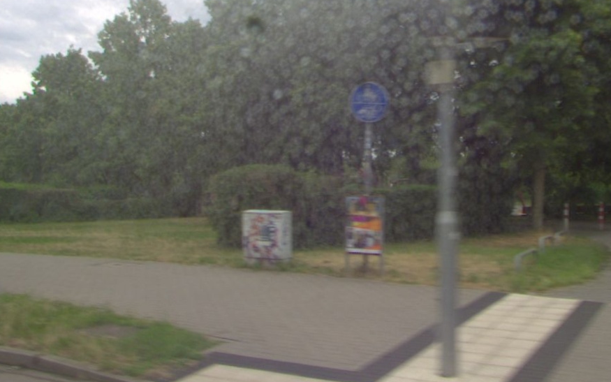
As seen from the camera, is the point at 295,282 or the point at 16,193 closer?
the point at 295,282

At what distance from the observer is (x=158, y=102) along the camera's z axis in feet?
123

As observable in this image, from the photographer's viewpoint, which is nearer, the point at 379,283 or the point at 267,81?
the point at 379,283

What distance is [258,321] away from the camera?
25.3 ft

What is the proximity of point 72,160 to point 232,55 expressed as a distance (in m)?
29.8

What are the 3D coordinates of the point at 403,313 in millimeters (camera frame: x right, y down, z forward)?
(1134, 1369, 7893)

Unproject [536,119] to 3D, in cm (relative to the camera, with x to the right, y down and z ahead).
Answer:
(611, -182, 1789)

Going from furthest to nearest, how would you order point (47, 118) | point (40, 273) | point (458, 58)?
1. point (47, 118)
2. point (40, 273)
3. point (458, 58)

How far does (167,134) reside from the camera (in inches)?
1502

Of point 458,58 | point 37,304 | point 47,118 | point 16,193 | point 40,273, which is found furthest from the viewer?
point 47,118

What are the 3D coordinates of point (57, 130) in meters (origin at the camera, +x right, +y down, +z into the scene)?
(-17.81, -4.20, 50.13)

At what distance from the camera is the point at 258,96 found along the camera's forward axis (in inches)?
1097

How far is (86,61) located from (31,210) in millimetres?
35568

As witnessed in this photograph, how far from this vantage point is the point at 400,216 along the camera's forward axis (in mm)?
17883

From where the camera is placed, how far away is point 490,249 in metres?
15.7

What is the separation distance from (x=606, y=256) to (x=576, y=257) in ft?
5.61

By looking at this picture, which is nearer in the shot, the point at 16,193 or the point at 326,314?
the point at 326,314

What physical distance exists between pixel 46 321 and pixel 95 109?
45352 millimetres

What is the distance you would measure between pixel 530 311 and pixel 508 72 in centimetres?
1078

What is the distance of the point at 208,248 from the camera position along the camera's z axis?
53.1ft

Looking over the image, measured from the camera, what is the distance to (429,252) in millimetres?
15185

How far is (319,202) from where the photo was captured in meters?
17.3

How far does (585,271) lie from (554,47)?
24.8 ft
